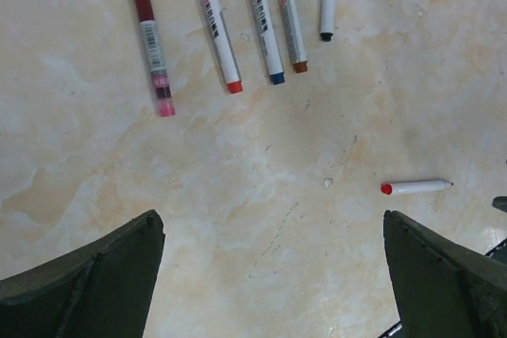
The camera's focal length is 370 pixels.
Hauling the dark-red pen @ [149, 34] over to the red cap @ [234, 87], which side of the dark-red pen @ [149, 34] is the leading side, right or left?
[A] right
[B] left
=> [A]
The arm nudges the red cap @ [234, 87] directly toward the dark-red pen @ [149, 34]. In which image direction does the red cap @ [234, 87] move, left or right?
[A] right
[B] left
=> [B]
